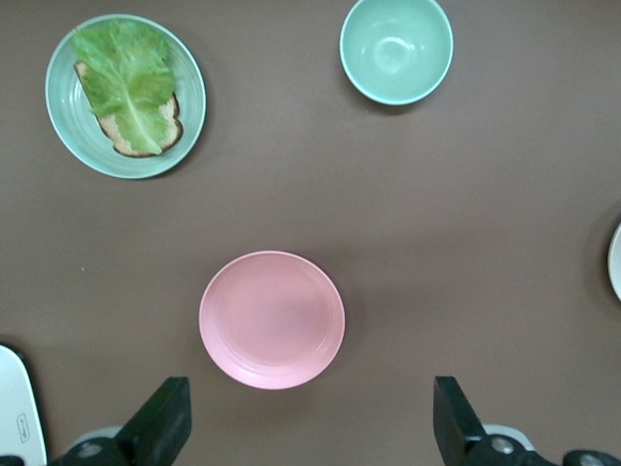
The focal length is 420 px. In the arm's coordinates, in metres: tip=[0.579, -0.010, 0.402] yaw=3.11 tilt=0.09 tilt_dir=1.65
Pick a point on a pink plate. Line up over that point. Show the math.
Pink plate: at (270, 315)
Going straight down, the gripper lands at: (329, 222)
Offset right in the image ≈ -0.086 m
Offset up in the image ≈ -0.132 m
Image right, in the arm's axes = (cos(yaw), sin(yaw)) = (cos(3.11), sin(3.11)) = (-1.000, 0.032)
Image up, in the arm's axes = (-sin(yaw), cos(yaw)) = (-0.032, -1.000)
Move = offset right × image right + offset up × image up = -0.086 × (-1.000, 0.032) + (-0.132) × (-0.032, -1.000) = (0.090, 0.129) m
Target = tip + move = (0.579, -0.010) + (0.090, 0.129) = (0.669, 0.119) m
Distance to move = √(0.090² + 0.129²) = 0.157 m
Lined up already (within 0.02 m)? 0.157 ≥ 0.02, so no
